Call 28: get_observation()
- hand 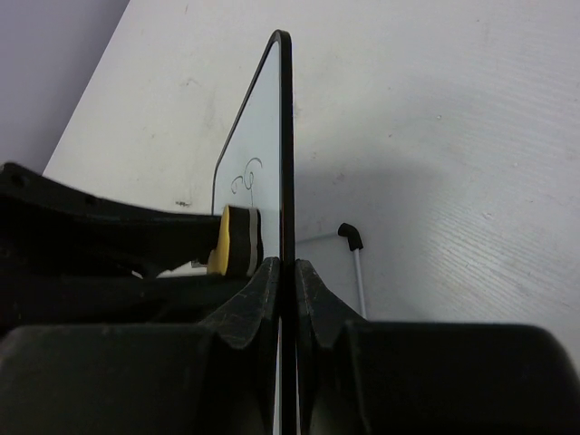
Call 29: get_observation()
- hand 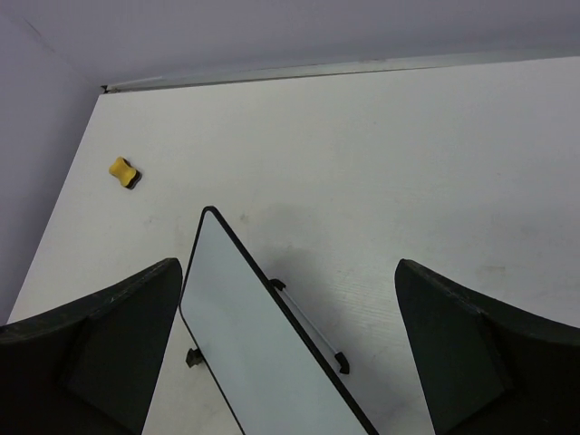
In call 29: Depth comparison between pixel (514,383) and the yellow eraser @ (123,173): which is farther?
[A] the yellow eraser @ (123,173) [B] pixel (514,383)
A
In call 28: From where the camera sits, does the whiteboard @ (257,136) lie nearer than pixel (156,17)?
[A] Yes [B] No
A
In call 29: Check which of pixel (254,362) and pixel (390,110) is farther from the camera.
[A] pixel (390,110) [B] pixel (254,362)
A
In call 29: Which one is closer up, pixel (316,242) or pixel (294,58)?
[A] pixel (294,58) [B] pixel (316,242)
B
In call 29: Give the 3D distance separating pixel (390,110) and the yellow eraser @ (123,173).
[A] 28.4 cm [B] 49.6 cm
B
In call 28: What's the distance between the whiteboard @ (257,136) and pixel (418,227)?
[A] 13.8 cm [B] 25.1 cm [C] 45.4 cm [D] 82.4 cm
A
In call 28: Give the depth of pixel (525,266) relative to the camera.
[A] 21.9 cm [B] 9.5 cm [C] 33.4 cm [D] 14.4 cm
A
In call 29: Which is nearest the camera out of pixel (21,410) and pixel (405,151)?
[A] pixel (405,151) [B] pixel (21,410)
B
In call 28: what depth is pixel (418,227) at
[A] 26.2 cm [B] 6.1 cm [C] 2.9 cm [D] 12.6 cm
A
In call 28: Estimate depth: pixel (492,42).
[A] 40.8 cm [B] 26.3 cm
B
